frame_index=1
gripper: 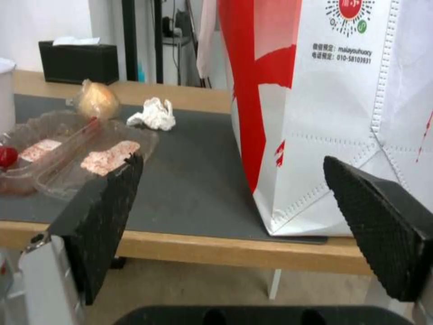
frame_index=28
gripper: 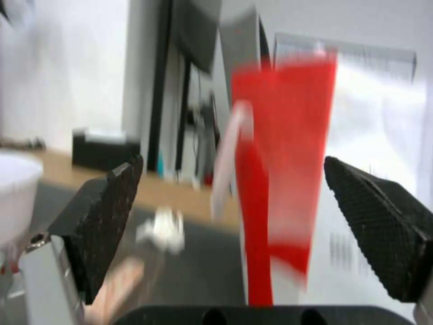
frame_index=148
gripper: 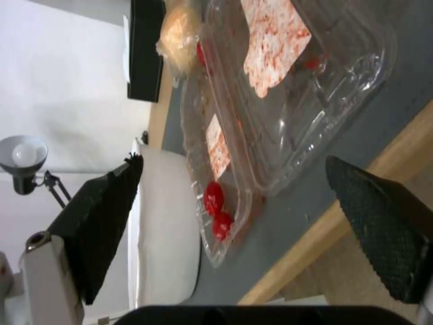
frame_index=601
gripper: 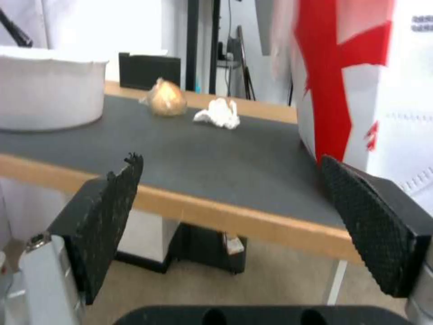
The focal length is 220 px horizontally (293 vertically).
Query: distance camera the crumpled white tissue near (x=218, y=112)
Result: About 509 millimetres.
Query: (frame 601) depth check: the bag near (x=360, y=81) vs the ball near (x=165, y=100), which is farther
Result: The ball.
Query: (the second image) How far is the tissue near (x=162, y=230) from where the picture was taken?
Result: About 490 millimetres.
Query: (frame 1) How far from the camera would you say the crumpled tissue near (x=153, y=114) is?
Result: About 493 millimetres.
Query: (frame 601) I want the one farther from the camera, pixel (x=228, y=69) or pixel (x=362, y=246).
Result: Pixel (x=228, y=69).
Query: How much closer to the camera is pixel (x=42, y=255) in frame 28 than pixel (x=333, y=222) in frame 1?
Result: 179 millimetres.
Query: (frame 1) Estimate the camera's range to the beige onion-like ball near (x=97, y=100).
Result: About 489 millimetres.
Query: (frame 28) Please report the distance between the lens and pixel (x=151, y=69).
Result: About 1066 millimetres.
